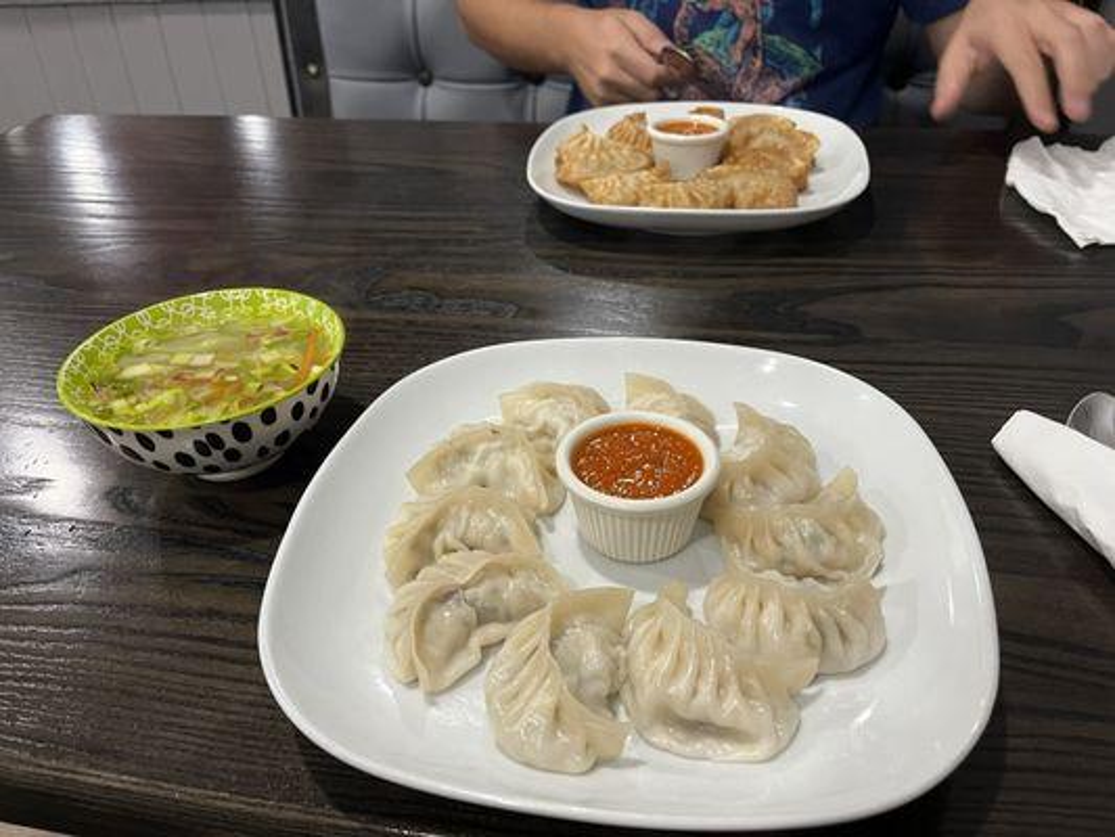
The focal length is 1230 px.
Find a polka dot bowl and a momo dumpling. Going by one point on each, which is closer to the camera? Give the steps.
Polka dot bowl: at (229, 432), depth ≈ 51.7 cm
Momo dumpling: at (561, 683), depth ≈ 44.6 cm
Compare the depths: 44.6 < 51.7
Closer to the camera: momo dumpling
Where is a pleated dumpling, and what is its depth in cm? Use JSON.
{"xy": [800, 618], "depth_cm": 47.0}
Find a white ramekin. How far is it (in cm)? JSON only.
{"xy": [636, 515], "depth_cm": 48.9}
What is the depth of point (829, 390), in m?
0.573
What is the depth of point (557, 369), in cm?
60.3
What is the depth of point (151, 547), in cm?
52.2
